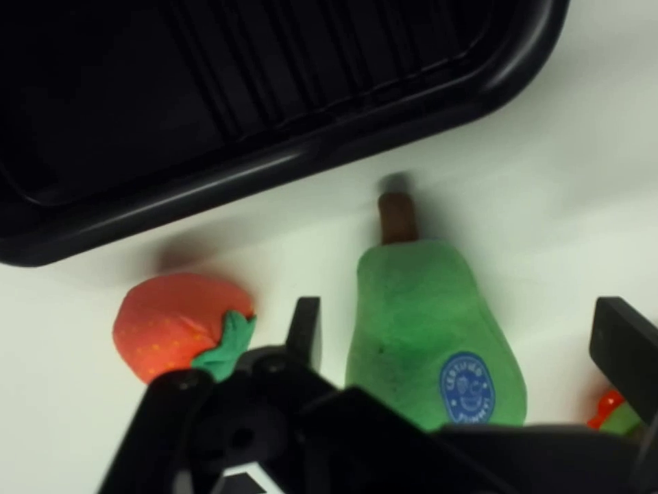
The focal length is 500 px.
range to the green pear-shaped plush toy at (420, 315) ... 6.0 inches
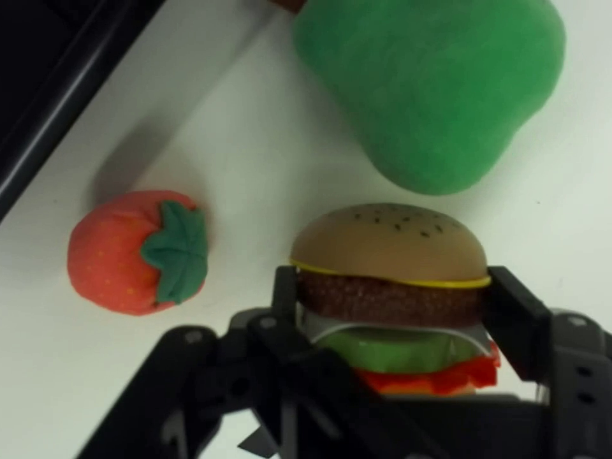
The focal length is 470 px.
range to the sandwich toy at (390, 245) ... 5.3 inches
